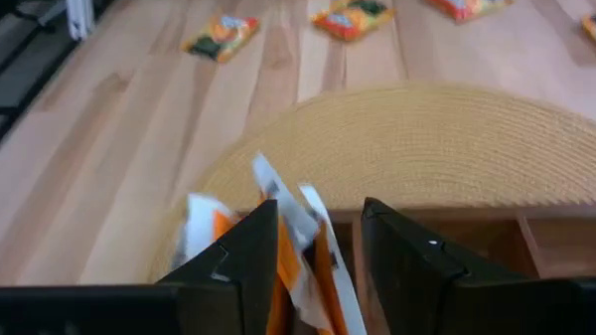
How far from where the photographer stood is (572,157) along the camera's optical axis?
22.5 centimetres

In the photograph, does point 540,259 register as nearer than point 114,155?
Yes

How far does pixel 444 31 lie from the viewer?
1.065ft

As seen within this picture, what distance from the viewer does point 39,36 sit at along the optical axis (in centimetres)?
201.0

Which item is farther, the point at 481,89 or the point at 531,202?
the point at 481,89

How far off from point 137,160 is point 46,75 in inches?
7.88

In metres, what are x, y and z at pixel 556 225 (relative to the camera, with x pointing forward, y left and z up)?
(0.155, -0.124, -0.028)

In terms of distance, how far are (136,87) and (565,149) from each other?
37.3 cm

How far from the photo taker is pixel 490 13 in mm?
334

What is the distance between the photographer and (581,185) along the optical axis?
0.695 ft

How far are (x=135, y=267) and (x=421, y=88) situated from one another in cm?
26.0

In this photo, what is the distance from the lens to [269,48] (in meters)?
0.341

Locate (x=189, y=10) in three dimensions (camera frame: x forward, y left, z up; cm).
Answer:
(40.7, 13.9, 20.0)

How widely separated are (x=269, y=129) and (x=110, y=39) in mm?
266

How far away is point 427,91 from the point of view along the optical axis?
0.275 m

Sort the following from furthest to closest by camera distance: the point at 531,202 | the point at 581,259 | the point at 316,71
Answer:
the point at 316,71, the point at 531,202, the point at 581,259

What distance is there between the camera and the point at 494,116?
0.252 meters
